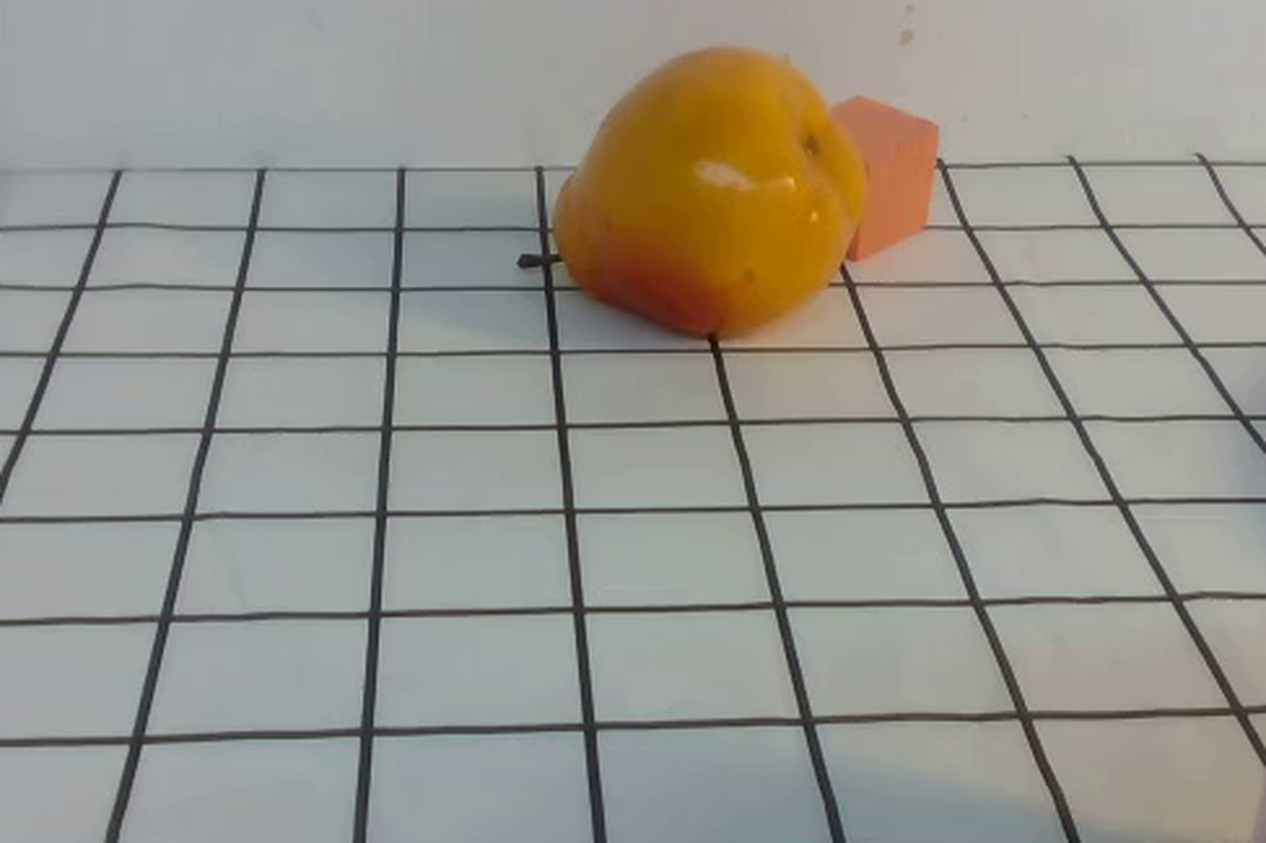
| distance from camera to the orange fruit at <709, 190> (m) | 0.444 |
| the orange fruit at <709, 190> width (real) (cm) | 8.1 |
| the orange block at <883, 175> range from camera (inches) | 20.1 |
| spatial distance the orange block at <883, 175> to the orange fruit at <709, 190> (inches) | 3.7 |
